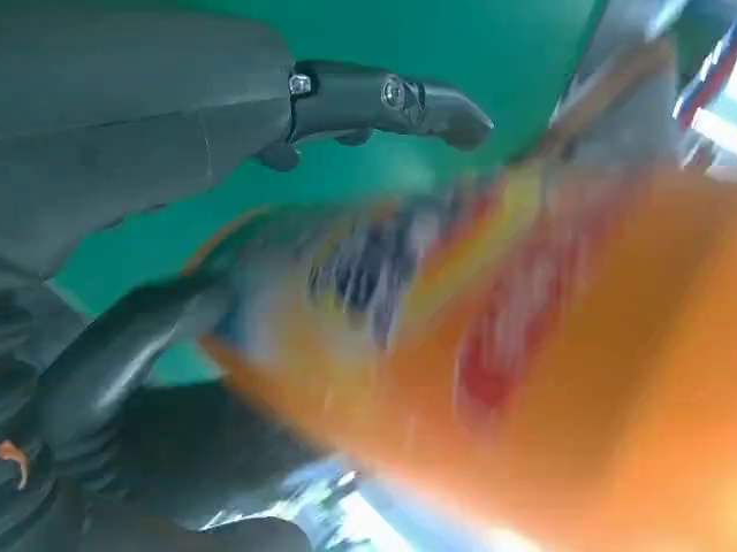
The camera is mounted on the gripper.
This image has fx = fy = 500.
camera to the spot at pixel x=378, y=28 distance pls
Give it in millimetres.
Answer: 380 millimetres.
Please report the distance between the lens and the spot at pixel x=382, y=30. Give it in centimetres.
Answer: 38.6 centimetres.
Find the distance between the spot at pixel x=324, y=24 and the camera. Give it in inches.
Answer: 13.3 inches.
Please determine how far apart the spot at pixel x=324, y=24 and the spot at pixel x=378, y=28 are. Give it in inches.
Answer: 2.4 inches.
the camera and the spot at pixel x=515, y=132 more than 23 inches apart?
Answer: Yes.
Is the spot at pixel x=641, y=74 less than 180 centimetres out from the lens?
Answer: Yes.
